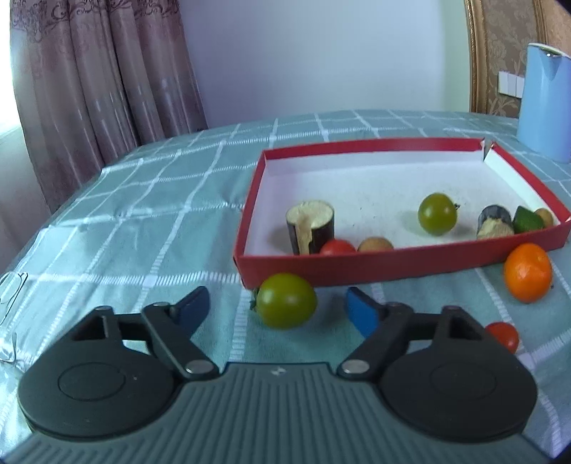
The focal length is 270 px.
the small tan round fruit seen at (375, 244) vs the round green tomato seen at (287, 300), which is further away the small tan round fruit
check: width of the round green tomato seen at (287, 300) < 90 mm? yes
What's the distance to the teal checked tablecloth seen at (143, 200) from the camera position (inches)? 13.1 in
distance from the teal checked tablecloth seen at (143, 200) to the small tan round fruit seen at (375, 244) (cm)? 30.5 cm
